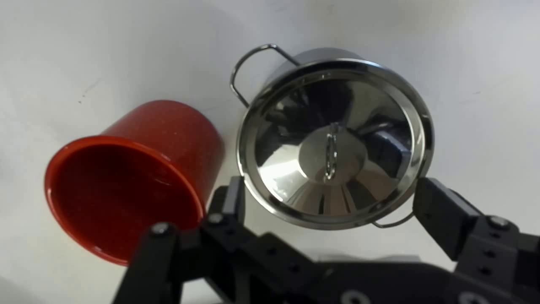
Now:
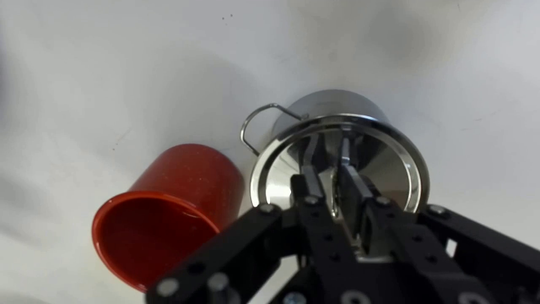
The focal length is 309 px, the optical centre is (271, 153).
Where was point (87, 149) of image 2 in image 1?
[49, 100]
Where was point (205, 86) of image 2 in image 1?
[188, 34]
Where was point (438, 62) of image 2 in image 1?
[441, 26]
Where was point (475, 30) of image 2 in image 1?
out of view
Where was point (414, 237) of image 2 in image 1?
on the gripper
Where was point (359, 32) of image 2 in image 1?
out of view
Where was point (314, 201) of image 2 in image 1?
on the gripper
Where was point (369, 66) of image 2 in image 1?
[368, 25]
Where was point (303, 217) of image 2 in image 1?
on the gripper
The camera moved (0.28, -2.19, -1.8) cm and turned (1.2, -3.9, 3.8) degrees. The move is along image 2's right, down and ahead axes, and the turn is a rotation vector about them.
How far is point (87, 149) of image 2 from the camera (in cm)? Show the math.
Same point in image 1: (49, 100)
Lens distortion: small
With the camera's turn undone = (49, 100) rotated by (-1.2, 3.9, -3.8) degrees = (77, 122)
Parallax in y = 122 − 149 = -27 px
Pixels from centre = 122 − 153 = -31 px
Depth = (focal length × move down − pixels from centre × move ahead) ÷ parallax = (309 × (-2.19) − (-31) × (-1.8)) ÷ (-27) = (-676.71 − 55.8) ÷ (-27) = -732.51 ÷ (-27) = 27.1 cm
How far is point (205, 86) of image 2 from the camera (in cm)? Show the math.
Same point in image 1: (188, 34)
Lens distortion: small
With the camera's turn undone = (188, 34) rotated by (-1.2, 3.9, -3.8) degrees = (203, 48)
Parallax in y = 48 − 86 = -38 px
Pixels from centre = 48 − 153 = -105 px
Depth = (focal length × move down − pixels from centre × move ahead) ÷ parallax = (309 × (-2.19) − (-105) × (-1.8)) ÷ (-38) = (-676.71 − 189) ÷ (-38) = -865.71 ÷ (-38) = 22.8 cm
